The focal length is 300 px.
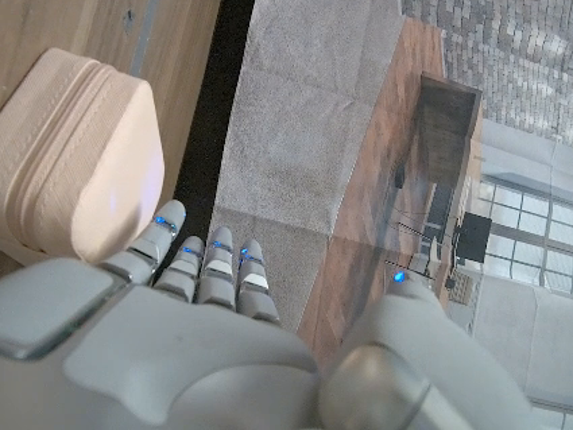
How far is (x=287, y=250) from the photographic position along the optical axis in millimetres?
476

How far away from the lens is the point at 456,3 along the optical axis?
0.578 m

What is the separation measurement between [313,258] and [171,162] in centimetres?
25.7

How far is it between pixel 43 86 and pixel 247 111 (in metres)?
0.361

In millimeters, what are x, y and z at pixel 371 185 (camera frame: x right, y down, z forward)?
(142, -45, 514)

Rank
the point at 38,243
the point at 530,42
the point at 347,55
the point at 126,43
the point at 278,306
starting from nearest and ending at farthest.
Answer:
1. the point at 38,243
2. the point at 126,43
3. the point at 278,306
4. the point at 347,55
5. the point at 530,42

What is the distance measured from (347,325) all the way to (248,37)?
1.516 ft

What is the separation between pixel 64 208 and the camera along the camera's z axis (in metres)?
0.123

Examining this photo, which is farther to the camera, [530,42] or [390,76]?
[530,42]

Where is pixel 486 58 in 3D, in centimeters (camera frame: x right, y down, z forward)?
(36.4, -26.3, 57.9)

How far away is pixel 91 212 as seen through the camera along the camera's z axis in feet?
0.438

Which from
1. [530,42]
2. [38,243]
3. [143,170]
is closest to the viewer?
[38,243]

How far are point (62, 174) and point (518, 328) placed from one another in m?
0.685

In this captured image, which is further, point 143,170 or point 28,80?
point 143,170

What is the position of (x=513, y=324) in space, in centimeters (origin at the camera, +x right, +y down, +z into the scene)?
(40.0, 18.0, 53.8)

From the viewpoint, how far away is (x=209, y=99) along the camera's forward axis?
1.661ft

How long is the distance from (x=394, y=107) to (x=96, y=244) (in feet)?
1.693

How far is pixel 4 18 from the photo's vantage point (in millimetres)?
125

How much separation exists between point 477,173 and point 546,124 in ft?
0.567

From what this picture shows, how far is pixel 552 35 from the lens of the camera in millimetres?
611

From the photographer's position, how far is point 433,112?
54.9cm

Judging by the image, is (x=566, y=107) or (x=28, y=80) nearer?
(x=28, y=80)

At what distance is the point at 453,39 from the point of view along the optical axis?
0.570m
